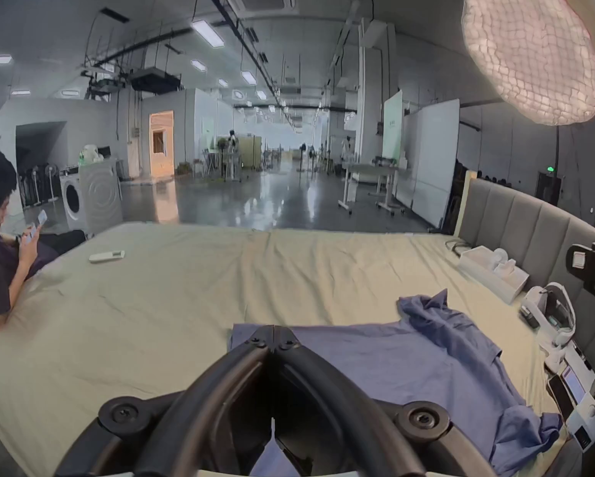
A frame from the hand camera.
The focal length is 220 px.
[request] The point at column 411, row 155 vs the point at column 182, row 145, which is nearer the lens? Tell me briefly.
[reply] It's the point at column 411, row 155.
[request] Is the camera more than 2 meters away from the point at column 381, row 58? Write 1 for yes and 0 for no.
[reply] 1
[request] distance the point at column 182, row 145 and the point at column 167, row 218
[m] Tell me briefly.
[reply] I get 4.60 meters.
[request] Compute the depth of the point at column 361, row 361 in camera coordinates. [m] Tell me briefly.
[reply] 0.37 meters or so.
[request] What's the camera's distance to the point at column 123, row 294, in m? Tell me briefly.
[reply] About 0.46 meters from the camera.
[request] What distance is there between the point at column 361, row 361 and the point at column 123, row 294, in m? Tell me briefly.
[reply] Around 0.61 meters.
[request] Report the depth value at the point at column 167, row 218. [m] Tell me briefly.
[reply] 2.66 meters or so.
